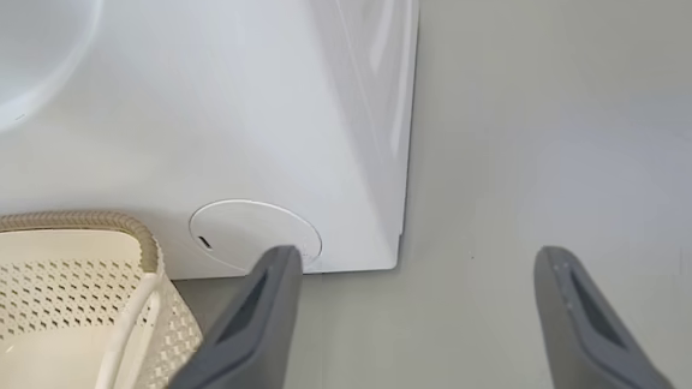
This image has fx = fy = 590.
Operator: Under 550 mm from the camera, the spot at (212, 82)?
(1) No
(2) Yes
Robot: (2) Yes
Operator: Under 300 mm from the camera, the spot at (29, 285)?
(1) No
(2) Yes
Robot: (1) No
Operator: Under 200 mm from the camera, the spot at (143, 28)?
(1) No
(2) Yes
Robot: (1) No
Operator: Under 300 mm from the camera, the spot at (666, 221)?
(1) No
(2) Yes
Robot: (1) No
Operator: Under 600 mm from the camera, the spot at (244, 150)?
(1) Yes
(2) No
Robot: (1) Yes
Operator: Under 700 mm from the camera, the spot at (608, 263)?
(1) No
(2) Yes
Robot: (2) Yes
